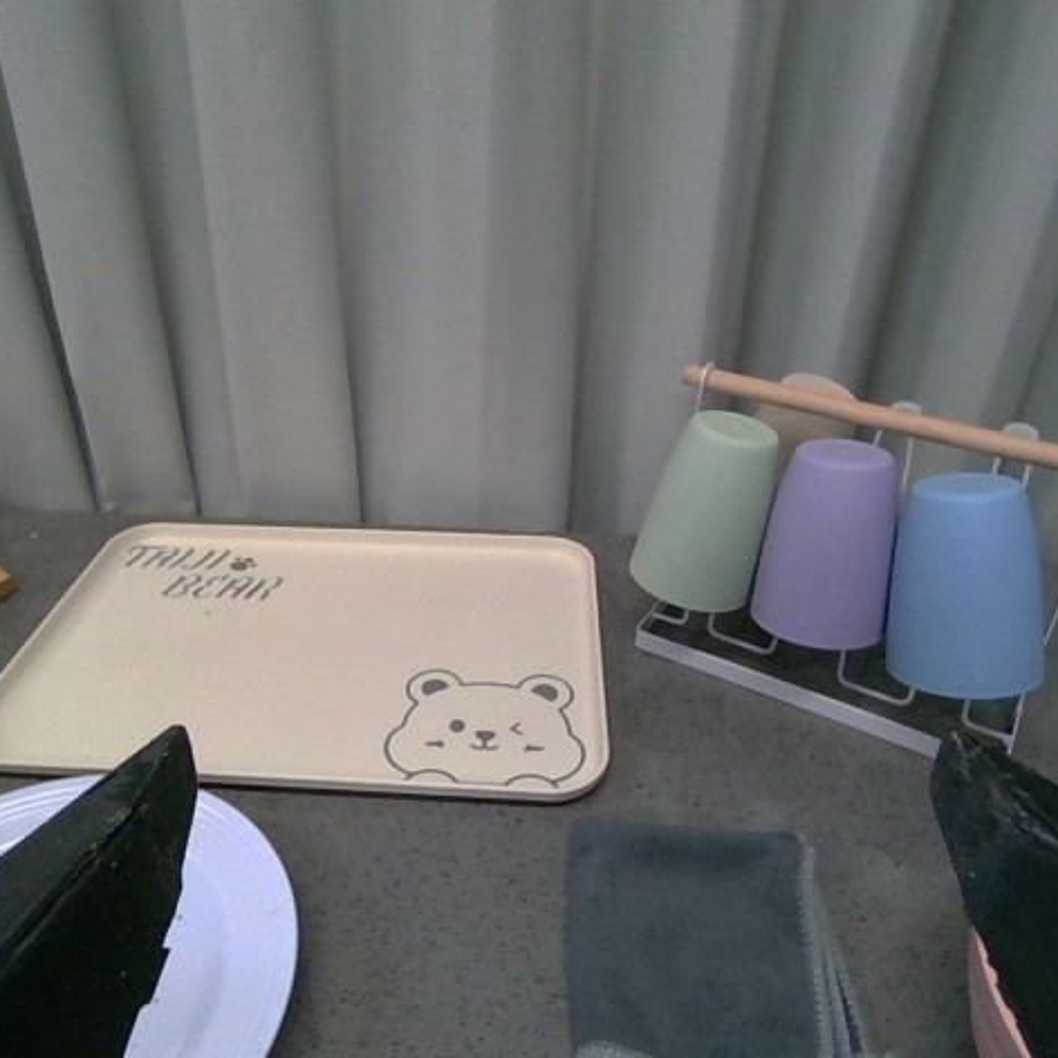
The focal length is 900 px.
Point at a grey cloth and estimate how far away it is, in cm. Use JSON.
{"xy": [704, 958], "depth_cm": 39.5}
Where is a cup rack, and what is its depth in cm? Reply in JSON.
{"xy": [848, 689], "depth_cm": 55.7}
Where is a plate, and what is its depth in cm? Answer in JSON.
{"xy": [211, 1021], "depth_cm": 35.6}
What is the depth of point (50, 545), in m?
0.725
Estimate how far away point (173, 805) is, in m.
0.095
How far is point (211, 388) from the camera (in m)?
0.710
